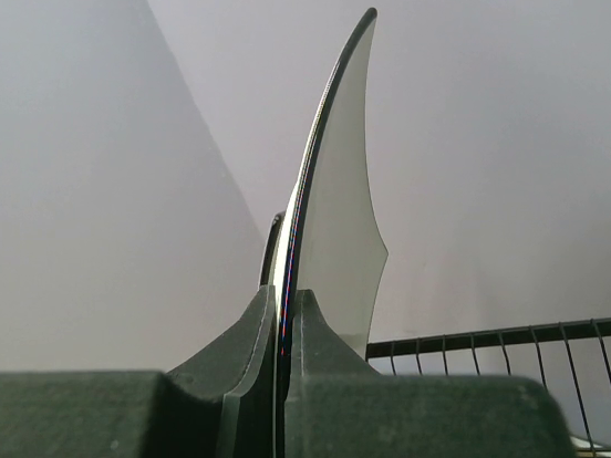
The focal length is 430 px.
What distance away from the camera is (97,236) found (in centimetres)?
59.9

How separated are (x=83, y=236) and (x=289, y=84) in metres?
0.344

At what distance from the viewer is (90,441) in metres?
0.030

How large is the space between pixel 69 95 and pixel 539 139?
567mm

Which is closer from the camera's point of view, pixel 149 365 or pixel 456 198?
pixel 456 198

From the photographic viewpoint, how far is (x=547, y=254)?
0.463m

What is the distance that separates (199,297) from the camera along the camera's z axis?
2.316 ft

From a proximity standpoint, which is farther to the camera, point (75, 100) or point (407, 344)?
point (75, 100)

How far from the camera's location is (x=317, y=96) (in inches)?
21.67

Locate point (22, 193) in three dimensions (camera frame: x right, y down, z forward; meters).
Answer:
(-0.353, -0.045, 0.539)

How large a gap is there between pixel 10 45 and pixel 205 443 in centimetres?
64.5

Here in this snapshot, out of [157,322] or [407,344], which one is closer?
[407,344]

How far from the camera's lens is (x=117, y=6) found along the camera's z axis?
2.022 feet

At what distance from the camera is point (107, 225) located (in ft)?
1.996

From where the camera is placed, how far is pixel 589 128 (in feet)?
1.251

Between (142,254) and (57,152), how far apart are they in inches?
7.04

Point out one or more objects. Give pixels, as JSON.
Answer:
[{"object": "plate", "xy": [339, 194]}]

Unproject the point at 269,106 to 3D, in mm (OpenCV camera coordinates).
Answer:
(-50, -170, 608)
